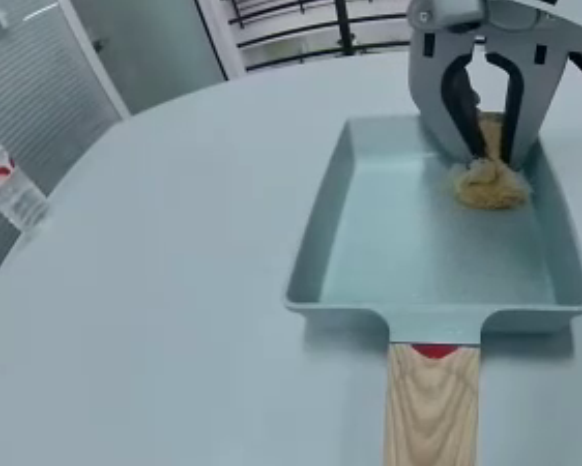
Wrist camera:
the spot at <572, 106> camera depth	27.9 centimeters.
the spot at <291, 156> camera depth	32.8 centimeters.
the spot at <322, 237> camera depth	21.3 centimeters.
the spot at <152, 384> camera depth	19.9 centimeters.
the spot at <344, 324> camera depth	16.8 centimeters.
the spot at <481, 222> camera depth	19.4 centimeters.
